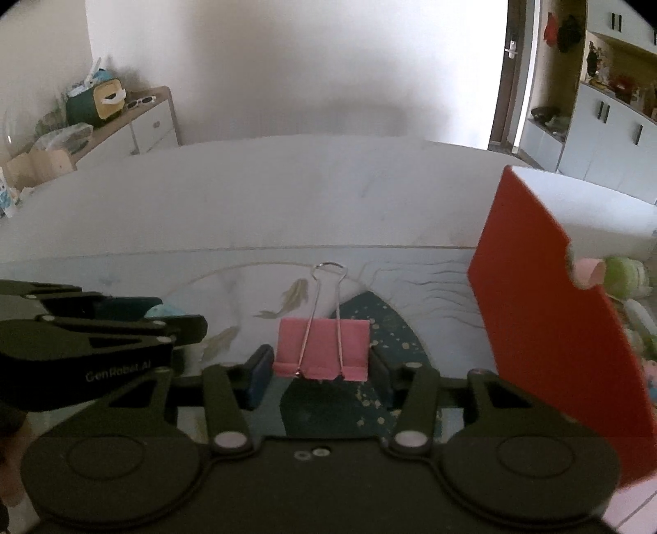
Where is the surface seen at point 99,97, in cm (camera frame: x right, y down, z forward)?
(-67.2, -55.4, 61.5)

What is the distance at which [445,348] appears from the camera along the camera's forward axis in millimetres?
198

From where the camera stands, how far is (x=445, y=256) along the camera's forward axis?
264 mm

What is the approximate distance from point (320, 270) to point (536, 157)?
278.6cm

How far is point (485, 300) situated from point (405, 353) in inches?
3.19

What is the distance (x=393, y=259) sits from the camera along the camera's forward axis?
0.859 feet

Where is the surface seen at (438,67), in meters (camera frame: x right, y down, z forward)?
(0.413, -0.754, 0.833)

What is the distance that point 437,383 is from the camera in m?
0.082

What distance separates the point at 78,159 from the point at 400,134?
1056 mm

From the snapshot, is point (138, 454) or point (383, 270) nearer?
point (138, 454)

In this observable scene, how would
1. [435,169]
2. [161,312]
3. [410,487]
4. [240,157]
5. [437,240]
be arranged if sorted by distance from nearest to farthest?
[410,487], [161,312], [437,240], [435,169], [240,157]

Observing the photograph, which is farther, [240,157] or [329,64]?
[329,64]

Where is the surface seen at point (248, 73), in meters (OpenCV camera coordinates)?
(-0.256, -0.721, 0.869)

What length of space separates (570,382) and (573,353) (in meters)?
0.015

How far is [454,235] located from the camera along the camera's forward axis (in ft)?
0.936

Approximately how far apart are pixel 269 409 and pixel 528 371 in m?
0.163

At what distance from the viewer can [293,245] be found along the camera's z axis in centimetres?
27.6

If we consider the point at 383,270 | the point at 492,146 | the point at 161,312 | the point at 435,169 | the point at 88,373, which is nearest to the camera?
the point at 88,373

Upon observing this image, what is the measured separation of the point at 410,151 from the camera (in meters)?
0.425

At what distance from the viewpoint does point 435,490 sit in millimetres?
42

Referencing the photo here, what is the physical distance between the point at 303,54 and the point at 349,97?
23.1 centimetres

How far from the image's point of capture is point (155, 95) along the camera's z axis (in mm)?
836

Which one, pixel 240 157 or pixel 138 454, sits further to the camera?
pixel 240 157
